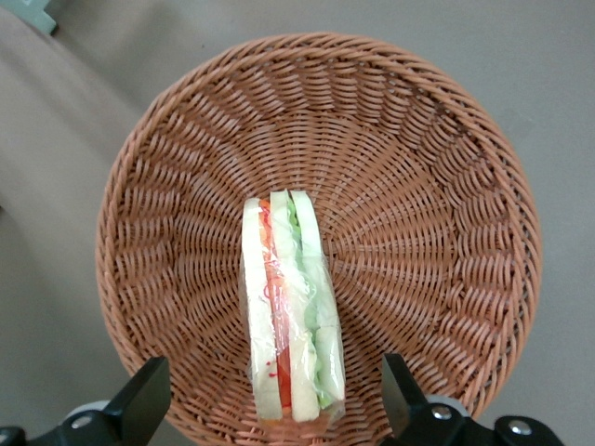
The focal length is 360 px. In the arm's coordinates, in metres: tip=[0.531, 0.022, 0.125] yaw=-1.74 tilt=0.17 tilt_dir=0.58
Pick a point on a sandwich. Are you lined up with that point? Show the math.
Sandwich: at (290, 317)
Where the gripper would land: (283, 325)
Offset right in the image ≈ 0.003 m
Offset up in the image ≈ 0.004 m
Image right, in the arm's axes = (cos(yaw), sin(yaw)) = (cos(-1.74), sin(-1.74)) = (-0.168, -0.986)
Image up, in the arm's axes = (-sin(yaw), cos(yaw)) = (0.986, -0.168)
Move = offset right × image right + offset up × image up = 0.003 × (-0.168, -0.986) + 0.004 × (0.986, -0.168) = (0.003, -0.004) m
Goal = tip + move = (0.531, 0.022) + (0.003, -0.004) = (0.534, 0.018) m
Length of the move = √(0.003² + (-0.004)²) = 0.005 m
Lined up (within 0.02 m)? 0.005 < 0.02, so yes
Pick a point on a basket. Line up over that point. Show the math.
Basket: at (446, 186)
Where the gripper would land: (283, 325)
Offset right in the image ≈ 0.108 m
Offset up in the image ≈ 0.077 m
Image right, in the arm's axes = (cos(yaw), sin(yaw)) = (cos(-1.74), sin(-1.74)) = (-0.168, -0.986)
Image up, in the arm's axes = (-sin(yaw), cos(yaw)) = (0.986, -0.168)
Move = offset right × image right + offset up × image up = 0.108 × (-0.168, -0.986) + 0.077 × (0.986, -0.168) = (0.058, -0.119) m
Goal = tip + move = (0.531, 0.022) + (0.058, -0.119) = (0.589, -0.097) m
Length of the move = √(0.058² + (-0.119)²) = 0.132 m
Lined up before the move (within 0.02 m)? 0.132 ≥ 0.02, so no
